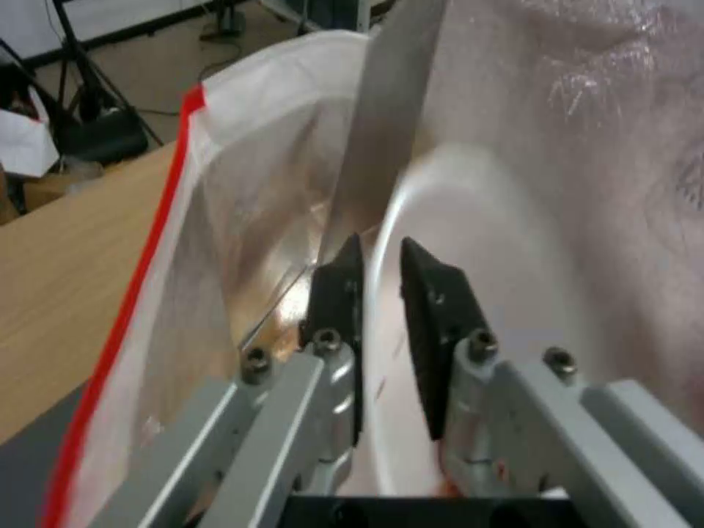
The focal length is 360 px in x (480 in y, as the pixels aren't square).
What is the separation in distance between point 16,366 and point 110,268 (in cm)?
12.0

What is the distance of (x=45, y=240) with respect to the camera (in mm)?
462

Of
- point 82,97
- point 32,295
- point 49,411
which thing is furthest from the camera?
point 82,97

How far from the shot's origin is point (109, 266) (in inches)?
17.72

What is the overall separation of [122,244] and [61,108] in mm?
1684

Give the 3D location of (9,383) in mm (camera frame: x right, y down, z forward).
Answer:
(-358, 92, 365)

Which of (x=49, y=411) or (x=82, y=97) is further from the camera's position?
(x=82, y=97)

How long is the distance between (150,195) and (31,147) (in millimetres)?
1302

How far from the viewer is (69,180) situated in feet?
4.70

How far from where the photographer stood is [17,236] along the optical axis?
0.46 meters

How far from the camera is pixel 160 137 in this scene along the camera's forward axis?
1901 millimetres

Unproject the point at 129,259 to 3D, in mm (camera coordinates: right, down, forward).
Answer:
(-291, -7, 458)

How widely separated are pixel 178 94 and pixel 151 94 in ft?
0.50

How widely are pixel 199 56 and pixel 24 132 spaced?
3.977ft

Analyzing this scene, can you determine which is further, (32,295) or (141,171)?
(141,171)

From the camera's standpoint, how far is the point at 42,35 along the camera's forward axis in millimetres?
2064

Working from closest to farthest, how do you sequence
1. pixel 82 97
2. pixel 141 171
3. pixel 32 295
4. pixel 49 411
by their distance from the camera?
pixel 49 411 → pixel 32 295 → pixel 141 171 → pixel 82 97

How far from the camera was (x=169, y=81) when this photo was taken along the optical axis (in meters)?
2.16

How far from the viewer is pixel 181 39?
243.4cm

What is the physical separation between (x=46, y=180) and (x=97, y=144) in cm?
34.6

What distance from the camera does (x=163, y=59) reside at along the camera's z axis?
2.27 meters

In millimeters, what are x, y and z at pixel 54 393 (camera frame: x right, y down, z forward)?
(-310, 99, 363)
